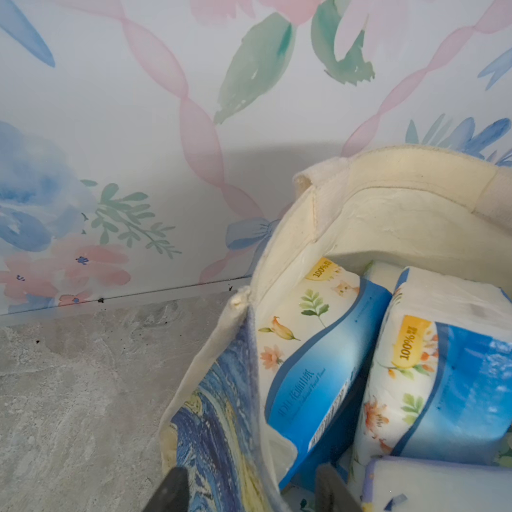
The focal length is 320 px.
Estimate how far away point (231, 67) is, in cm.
25.9
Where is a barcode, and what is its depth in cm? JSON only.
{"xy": [335, 406], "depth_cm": 18.1}
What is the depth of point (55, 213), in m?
0.308
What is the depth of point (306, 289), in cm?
21.7
